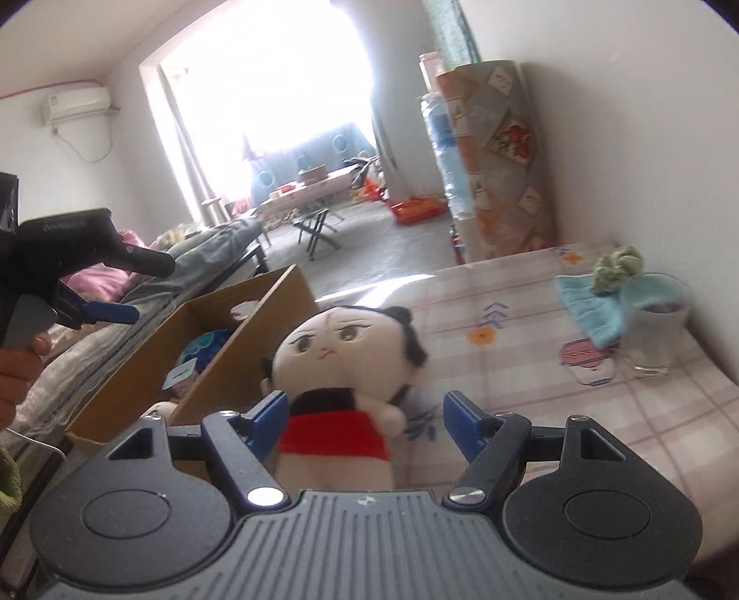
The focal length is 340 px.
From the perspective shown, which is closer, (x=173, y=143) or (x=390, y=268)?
(x=390, y=268)

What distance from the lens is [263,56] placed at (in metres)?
2.860

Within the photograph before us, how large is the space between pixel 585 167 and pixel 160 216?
3479mm

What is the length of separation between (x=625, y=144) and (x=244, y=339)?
1.810 ft

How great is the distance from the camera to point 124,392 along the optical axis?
1.425 ft

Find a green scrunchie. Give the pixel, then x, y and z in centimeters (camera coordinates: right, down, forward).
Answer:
(617, 268), at (28.0, -5.2, 31.3)

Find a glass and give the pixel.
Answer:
(656,337)

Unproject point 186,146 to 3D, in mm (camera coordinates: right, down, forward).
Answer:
(-1814, -1685, 2803)

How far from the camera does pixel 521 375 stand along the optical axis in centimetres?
31.6

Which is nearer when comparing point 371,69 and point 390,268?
point 390,268

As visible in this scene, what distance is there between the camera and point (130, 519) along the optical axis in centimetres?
4.1

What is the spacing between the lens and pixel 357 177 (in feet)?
9.402

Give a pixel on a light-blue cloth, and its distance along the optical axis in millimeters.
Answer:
[596, 309], 329 millimeters

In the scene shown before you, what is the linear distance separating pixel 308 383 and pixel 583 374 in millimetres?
258

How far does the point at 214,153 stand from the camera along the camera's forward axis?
10.874ft

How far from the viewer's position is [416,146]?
230.2 cm

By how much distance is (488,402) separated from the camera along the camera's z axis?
0.994ft

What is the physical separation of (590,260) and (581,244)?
0.058m

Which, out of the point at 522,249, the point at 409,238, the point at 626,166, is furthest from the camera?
the point at 409,238

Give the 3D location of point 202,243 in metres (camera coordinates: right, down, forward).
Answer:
(-0.620, -0.265, 1.167)

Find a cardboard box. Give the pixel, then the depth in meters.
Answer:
(240, 356), 0.361 meters

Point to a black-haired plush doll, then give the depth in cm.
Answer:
(342, 365), 28.1 cm
